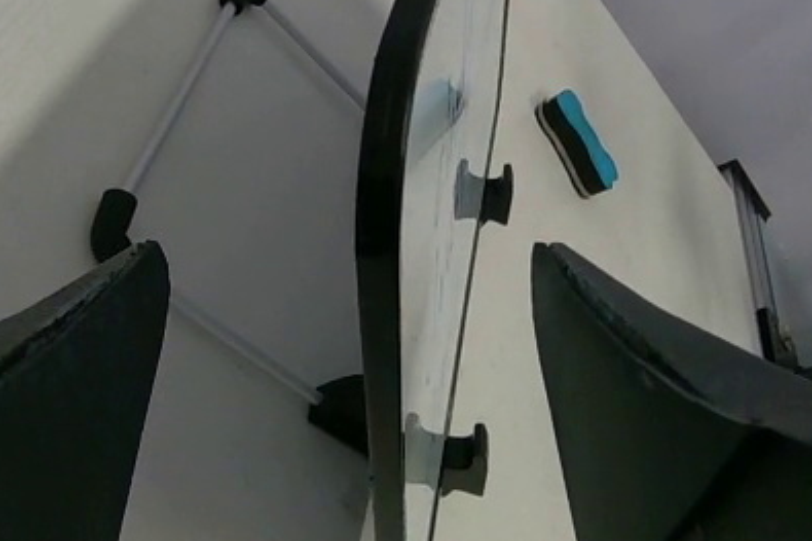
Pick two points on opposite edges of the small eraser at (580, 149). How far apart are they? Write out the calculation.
True size ≈ 7.2 cm
Opposite edges: (551, 97), (603, 190)
Size in the image = sqrt((603 - 551)^2 + (190 - 97)^2) = 107 px
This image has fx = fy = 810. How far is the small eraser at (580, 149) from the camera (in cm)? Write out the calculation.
Depth = focal length * true size / size in the image = 810 * 7.2 / 107 = 54.5 cm
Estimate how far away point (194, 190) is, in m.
0.281
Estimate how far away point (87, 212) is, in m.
0.243
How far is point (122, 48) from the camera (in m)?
0.280
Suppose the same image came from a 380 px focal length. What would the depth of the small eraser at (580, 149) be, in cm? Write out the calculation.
Depth = focal length * true size / size in the image = 380 * 7.2 / 107 = 25.6 cm
